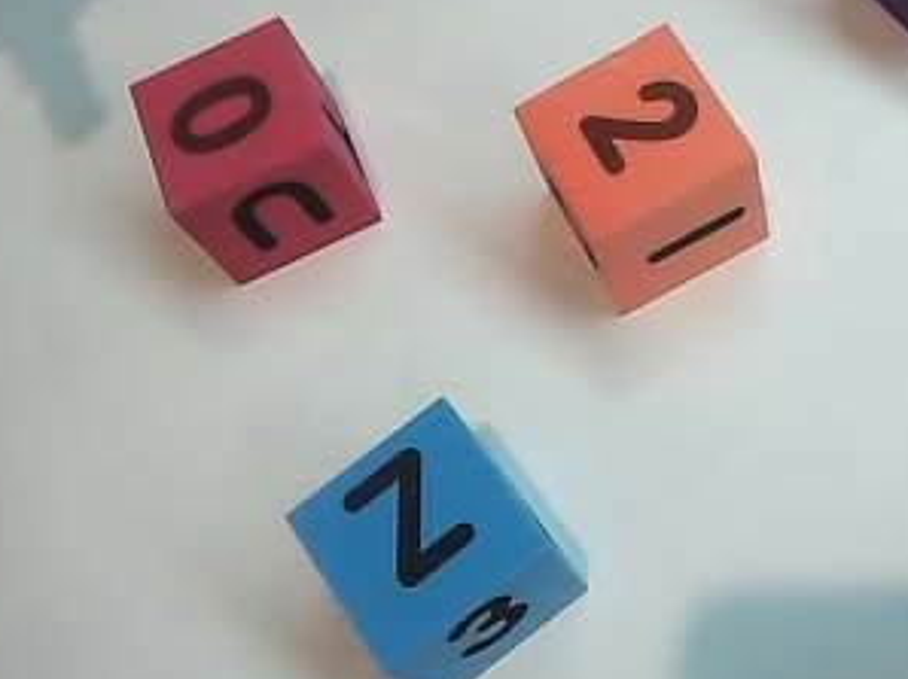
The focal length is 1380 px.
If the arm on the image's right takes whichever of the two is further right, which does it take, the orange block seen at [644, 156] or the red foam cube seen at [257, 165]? the orange block
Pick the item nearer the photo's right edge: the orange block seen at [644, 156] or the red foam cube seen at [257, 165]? the orange block
